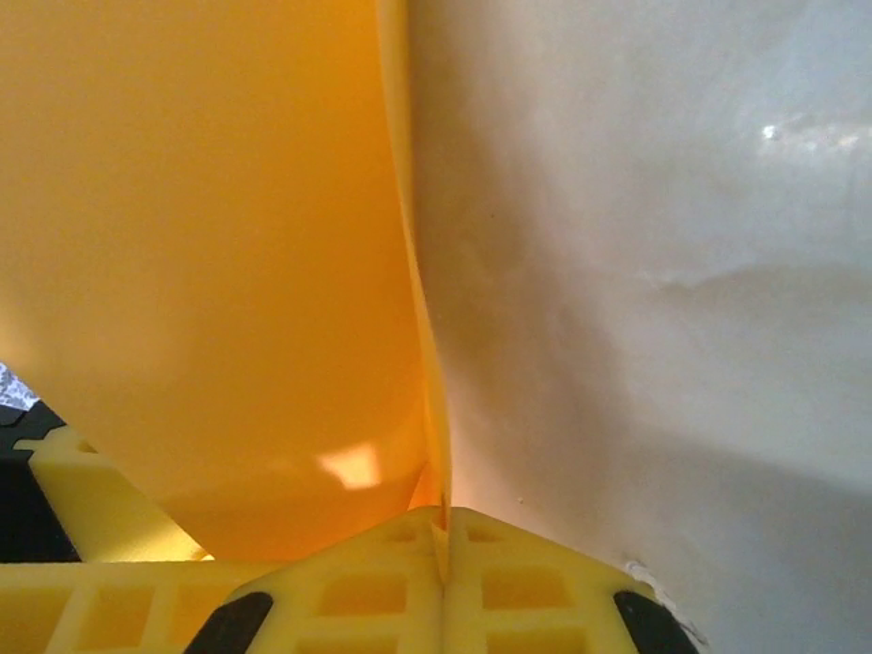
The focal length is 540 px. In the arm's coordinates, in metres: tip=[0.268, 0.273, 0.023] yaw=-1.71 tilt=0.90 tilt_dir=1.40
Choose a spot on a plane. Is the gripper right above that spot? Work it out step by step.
Plane: pixel (205, 247)
Going straight down, the gripper lands at: (491, 503)
Gap right in the image: about -0.028 m
Gap up in the image: about 0.050 m
Image right, in the arm's axes = (cos(yaw), sin(yaw)) = (cos(-1.71), sin(-1.71)) = (-0.139, -0.990)
Image up, in the arm's axes = (-sin(yaw), cos(yaw)) = (0.990, -0.139)
Move = gap right * image right + gap up * image up = -0.028 * (-0.139, -0.990) + 0.050 * (0.990, -0.139) = (0.053, 0.021) m
New position = tip + move = (0.268, 0.273) + (0.053, 0.021) = (0.321, 0.294) m
Distance to move = sqrt(0.053^2 + 0.021^2) = 0.057 m
Lined up (within 0.02 m)? 0.057 >= 0.02, so no
